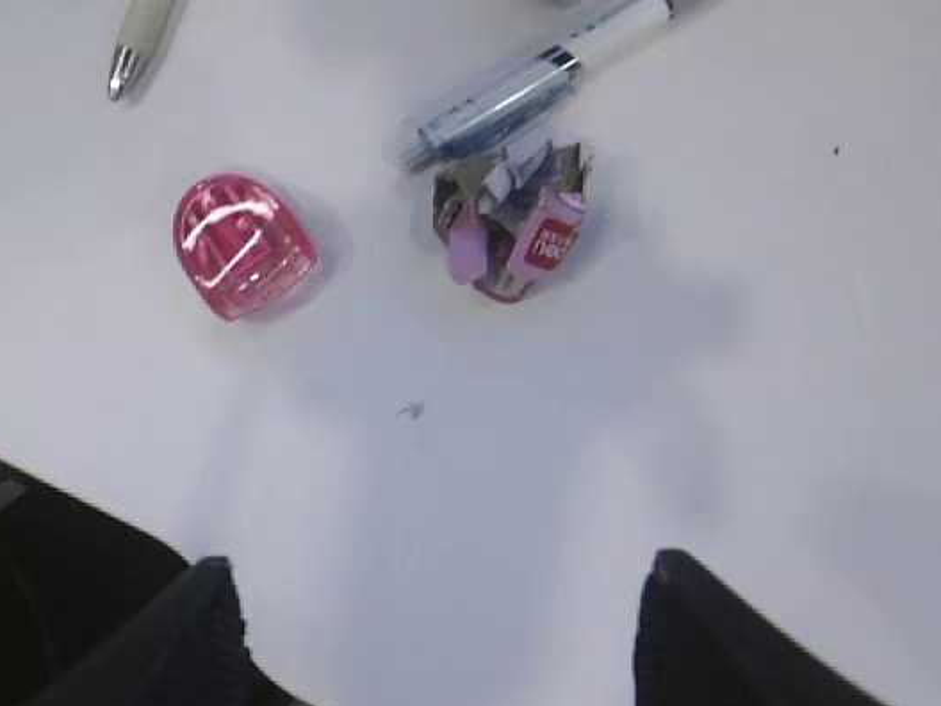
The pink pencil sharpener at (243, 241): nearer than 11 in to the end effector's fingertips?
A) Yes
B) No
A
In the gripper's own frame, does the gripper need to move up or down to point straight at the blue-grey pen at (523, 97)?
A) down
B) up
B
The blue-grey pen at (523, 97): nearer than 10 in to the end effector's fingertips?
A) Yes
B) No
A
